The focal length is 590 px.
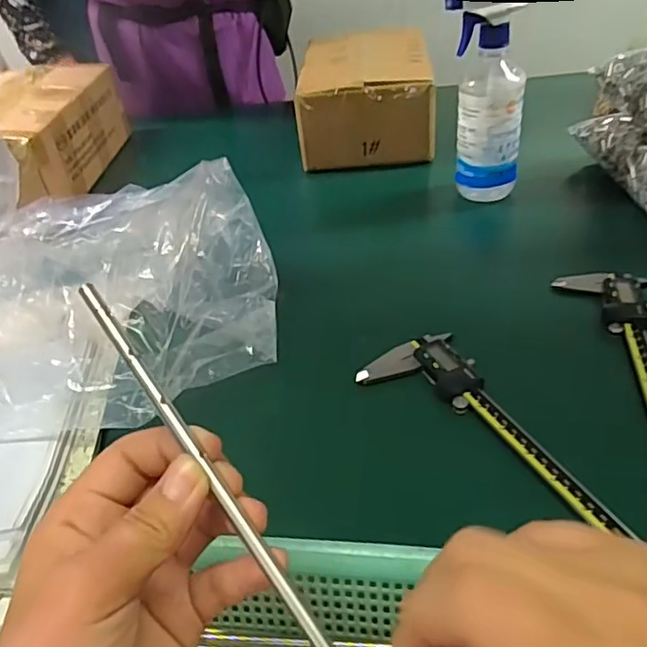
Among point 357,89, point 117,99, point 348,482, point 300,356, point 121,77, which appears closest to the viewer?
point 348,482

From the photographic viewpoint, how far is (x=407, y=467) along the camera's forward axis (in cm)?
44.7

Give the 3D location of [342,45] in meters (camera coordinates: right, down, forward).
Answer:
(0.029, -0.424, 0.895)

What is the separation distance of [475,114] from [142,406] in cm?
46.7

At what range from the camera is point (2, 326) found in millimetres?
449

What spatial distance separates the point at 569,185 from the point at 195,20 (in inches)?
26.59

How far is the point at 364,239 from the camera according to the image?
818mm

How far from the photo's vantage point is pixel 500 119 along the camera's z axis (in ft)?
2.08

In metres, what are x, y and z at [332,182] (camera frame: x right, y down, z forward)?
(0.013, -0.200, 0.830)

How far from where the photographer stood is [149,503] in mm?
191

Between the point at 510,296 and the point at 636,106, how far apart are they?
0.26 meters

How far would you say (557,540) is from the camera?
180 millimetres

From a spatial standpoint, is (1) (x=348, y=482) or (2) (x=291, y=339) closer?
(1) (x=348, y=482)

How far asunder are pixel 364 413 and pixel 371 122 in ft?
1.48

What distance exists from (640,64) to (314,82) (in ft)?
1.28

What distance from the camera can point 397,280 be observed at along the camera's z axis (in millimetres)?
817

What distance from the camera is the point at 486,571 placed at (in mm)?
146

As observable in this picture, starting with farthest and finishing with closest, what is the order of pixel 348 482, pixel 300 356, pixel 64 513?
pixel 300 356
pixel 348 482
pixel 64 513

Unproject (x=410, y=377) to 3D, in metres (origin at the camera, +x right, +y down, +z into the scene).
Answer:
(0.070, 0.044, 0.474)

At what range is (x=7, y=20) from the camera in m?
1.28

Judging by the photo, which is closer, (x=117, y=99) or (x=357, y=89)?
(x=357, y=89)

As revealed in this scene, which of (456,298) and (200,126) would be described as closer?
(456,298)

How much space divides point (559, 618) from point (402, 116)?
71.2 centimetres
